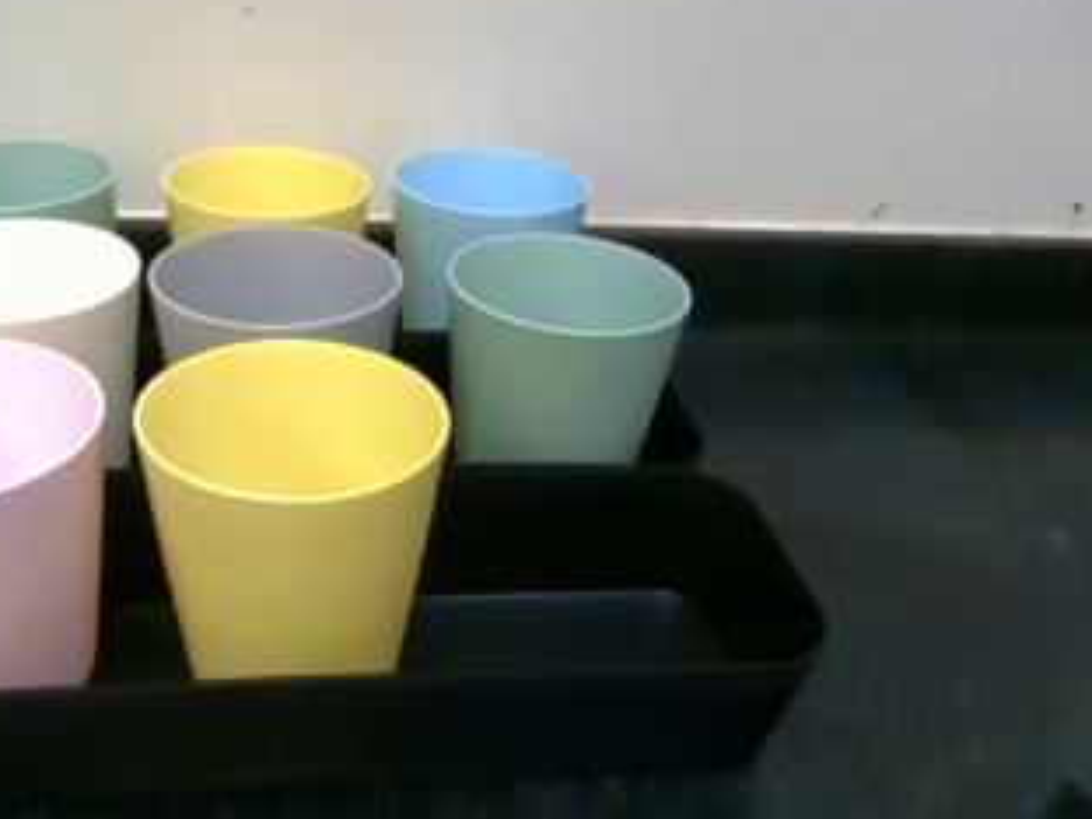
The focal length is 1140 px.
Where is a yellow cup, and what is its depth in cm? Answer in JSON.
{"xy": [292, 428], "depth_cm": 32.8}
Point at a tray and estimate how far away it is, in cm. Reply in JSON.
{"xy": [617, 624], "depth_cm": 36.3}
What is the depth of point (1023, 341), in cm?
59.5
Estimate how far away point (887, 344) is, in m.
0.578
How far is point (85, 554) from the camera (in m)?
0.292
